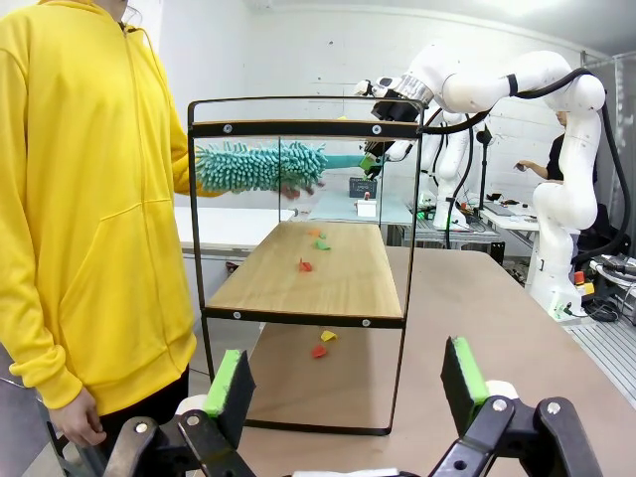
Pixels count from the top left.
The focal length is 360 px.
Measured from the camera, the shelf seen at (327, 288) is 39.8 cm away.
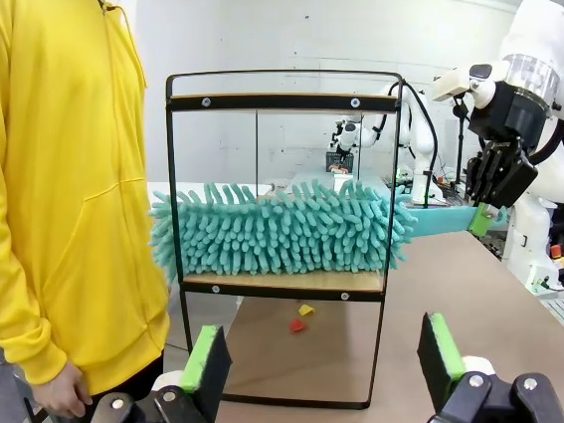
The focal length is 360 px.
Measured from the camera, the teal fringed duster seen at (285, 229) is 35.6 cm away.
